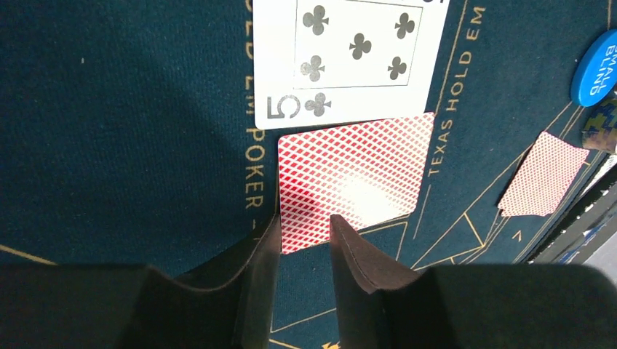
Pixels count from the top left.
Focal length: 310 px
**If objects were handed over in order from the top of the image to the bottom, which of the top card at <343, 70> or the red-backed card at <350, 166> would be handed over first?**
The top card

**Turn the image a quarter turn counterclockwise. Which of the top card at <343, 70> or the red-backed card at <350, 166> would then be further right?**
The red-backed card

